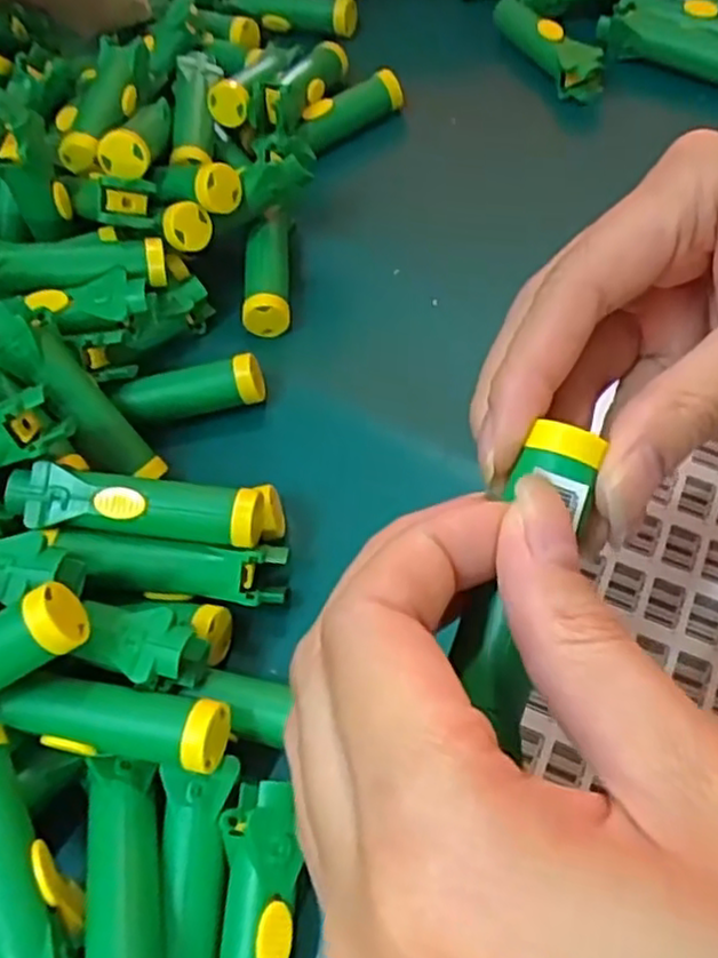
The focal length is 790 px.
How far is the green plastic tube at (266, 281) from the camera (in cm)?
34.5
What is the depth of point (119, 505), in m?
0.249
